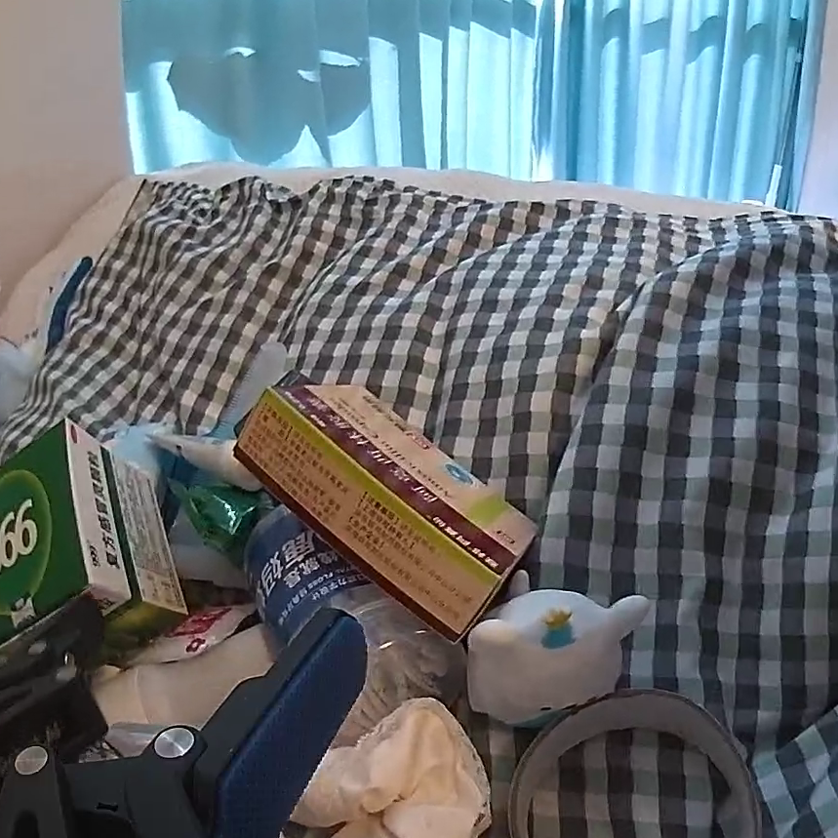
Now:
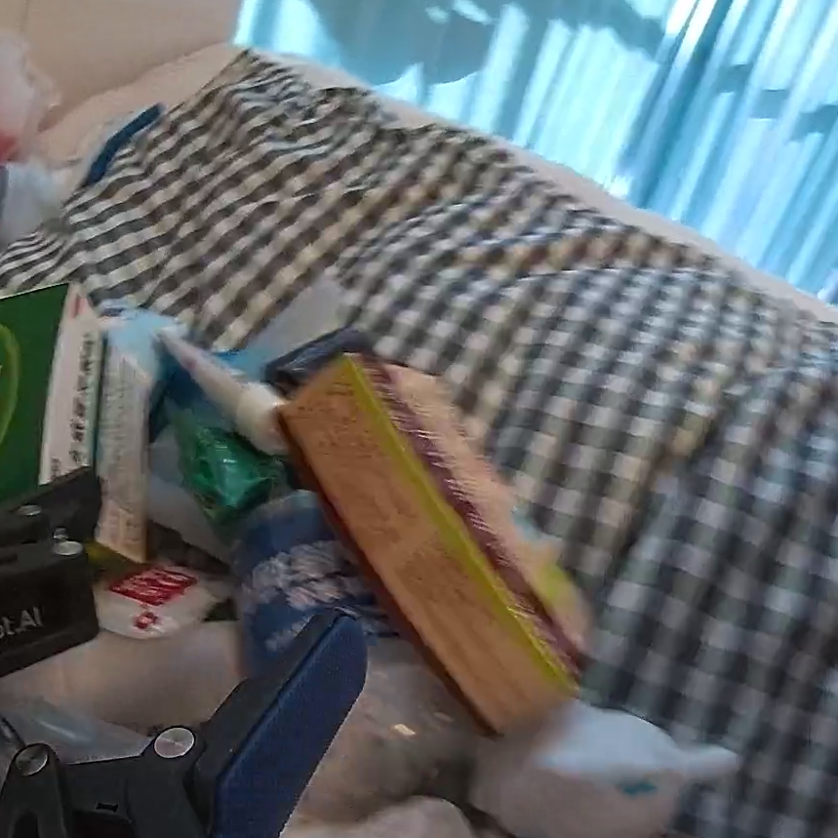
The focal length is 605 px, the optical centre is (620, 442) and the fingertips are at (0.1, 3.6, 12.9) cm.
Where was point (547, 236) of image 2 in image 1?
[441, 238]
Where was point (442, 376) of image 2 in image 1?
[377, 384]
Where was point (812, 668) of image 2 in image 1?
[744, 519]
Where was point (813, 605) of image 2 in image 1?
[729, 463]
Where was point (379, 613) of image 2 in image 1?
[349, 570]
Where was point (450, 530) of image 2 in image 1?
[378, 488]
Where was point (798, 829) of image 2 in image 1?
[777, 669]
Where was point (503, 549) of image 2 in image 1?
[435, 494]
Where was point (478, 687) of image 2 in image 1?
[434, 604]
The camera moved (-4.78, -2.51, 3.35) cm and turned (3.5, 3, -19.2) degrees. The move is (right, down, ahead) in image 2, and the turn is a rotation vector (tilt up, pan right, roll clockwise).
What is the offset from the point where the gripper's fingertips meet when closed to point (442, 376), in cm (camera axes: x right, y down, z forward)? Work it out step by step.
Same point in image 1: (377, 384)
Lens distortion: too large to triangulate
Estimated depth ~ 26.2 cm
Right of the camera ~ -8.0 cm
Down from the camera ~ -3.0 cm
Offset = (right, down, depth) - fingertips = (-8.0, -3.0, 26.2) - (0.1, 3.6, 12.9) = (-8.1, -6.6, 13.3) cm
Between the fingers? no
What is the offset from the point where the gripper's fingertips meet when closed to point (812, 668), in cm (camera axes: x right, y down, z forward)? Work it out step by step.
Same point in image 1: (744, 519)
Lens distortion: too large to triangulate
Estimated depth ~ 20.5 cm
Right of the camera ~ 7.1 cm
Down from the camera ~ 8.4 cm
Offset = (right, down, depth) - fingertips = (7.1, 8.4, 20.5) - (0.1, 3.6, 12.9) = (7.0, 4.8, 7.6) cm
Between the fingers? no
